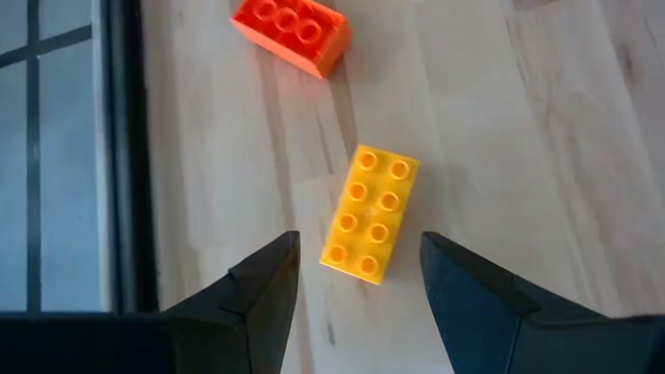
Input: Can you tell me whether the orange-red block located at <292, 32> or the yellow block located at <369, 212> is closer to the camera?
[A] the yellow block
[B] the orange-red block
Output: A
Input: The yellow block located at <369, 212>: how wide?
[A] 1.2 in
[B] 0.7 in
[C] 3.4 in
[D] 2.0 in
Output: A
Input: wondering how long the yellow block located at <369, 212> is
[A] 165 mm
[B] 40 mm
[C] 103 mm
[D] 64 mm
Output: D
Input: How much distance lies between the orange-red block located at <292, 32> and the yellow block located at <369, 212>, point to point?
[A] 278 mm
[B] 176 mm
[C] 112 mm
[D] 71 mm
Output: C
